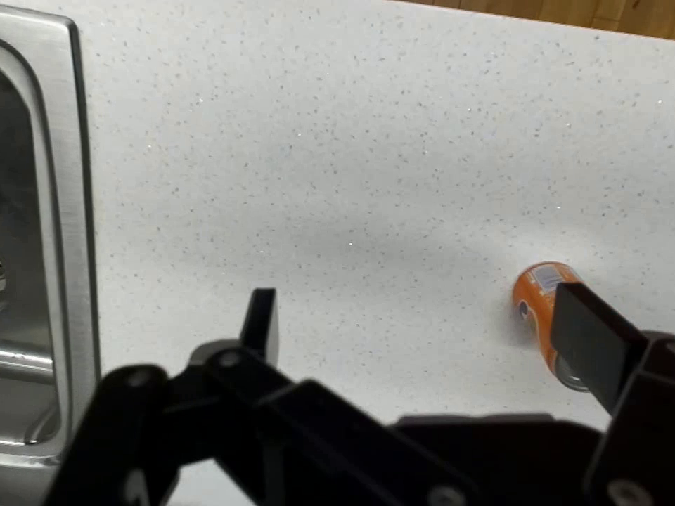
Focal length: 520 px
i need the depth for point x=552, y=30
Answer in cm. 37.8 cm.
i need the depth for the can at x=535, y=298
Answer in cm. 42.5 cm.
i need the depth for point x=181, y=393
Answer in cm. 11.2 cm.
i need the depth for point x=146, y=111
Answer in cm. 41.0 cm.
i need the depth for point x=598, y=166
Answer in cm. 41.1 cm.
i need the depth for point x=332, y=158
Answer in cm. 41.9 cm.
